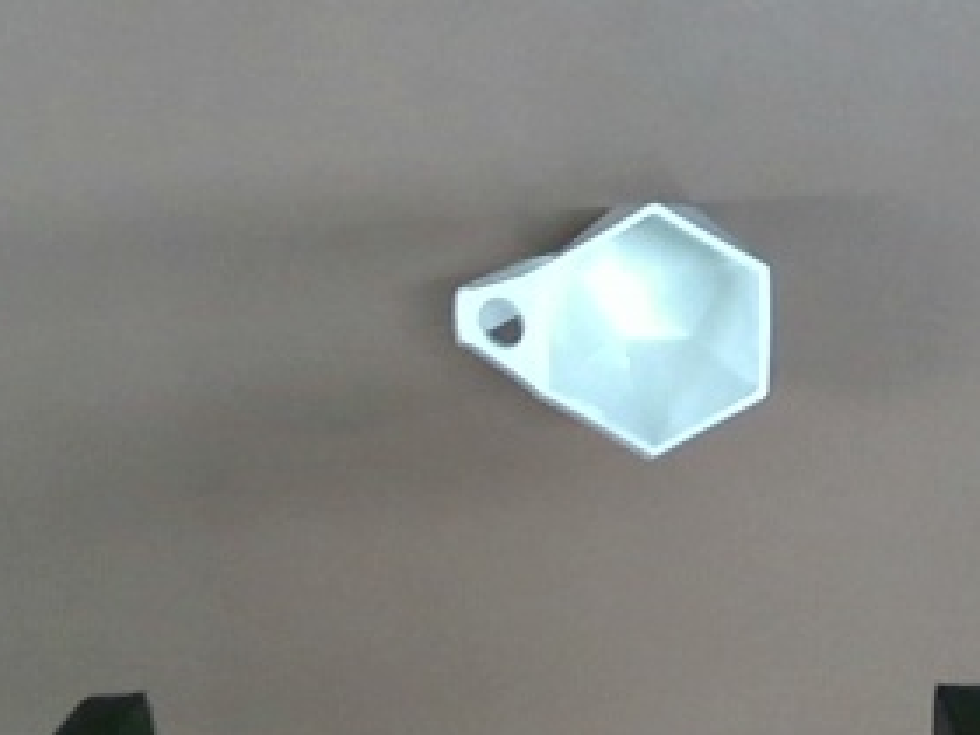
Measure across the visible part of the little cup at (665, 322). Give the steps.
True size ≈ 9.5 cm
Endpoints: (521, 388), (767, 276)
Size in pixels = √((767 - 521)² + (388 - 276)²) = 270 px
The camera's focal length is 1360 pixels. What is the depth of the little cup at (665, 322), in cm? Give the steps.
Depth = focal length × true size / size in pixels = 1360 × 9.5 / 270 = 47.9 cm
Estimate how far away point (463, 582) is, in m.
0.574
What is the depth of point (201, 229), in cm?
55.3
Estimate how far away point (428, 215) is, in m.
0.550
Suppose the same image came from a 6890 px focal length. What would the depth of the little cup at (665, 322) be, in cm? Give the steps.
Depth = focal length × true size / size in pixels = 6890 × 9.5 / 270 = 242.4 cm
